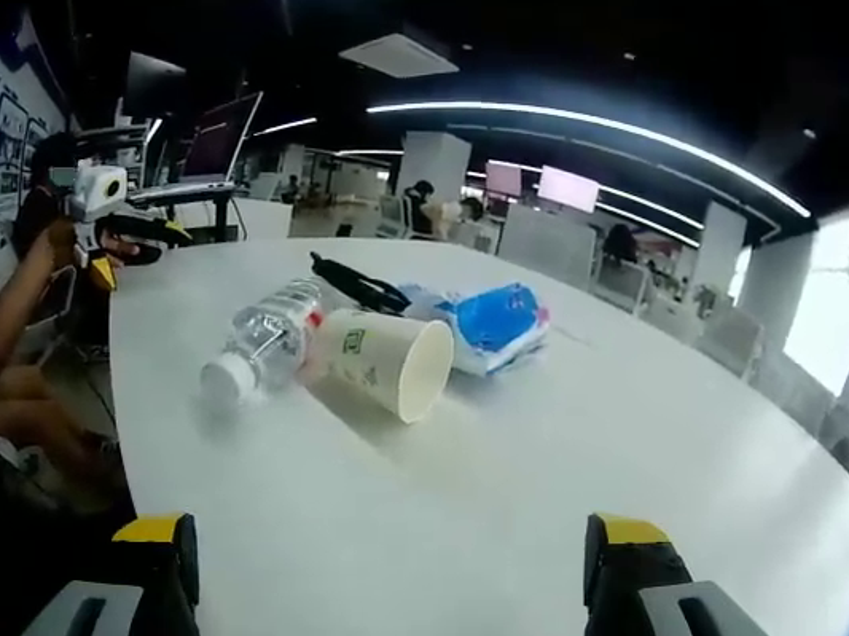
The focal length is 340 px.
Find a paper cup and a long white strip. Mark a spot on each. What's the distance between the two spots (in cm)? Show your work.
Paper cup: at (397, 359), depth ≈ 20.3 cm
Long white strip: at (492, 107), depth ≈ 326.8 cm
Difference across the image ≈ 362.2 cm
Depth difference = 326.8 - 20.3 = 306.5 cm
Distance = sqrt(difference across the image^2 + depth difference^2) = sqrt(362.2^2 + 306.5^2) = 474.5 cm
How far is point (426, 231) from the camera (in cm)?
302.4
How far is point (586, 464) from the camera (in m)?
0.221
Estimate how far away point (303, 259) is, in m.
0.628
